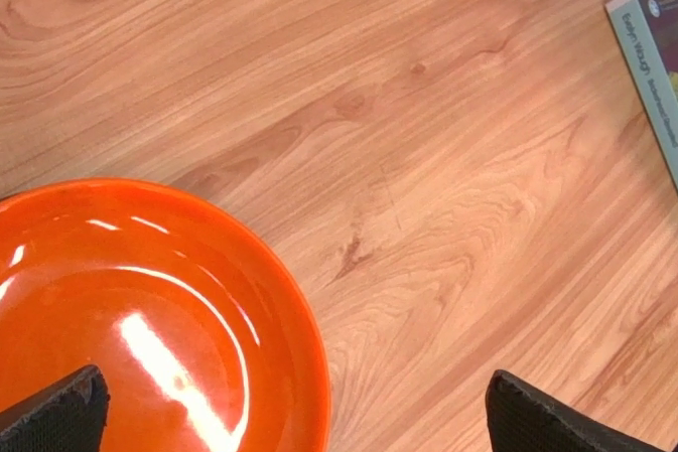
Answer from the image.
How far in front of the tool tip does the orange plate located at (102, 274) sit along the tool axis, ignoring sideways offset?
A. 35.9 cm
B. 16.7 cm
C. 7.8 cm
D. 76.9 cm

C

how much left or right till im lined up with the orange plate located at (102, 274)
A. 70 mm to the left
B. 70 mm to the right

A

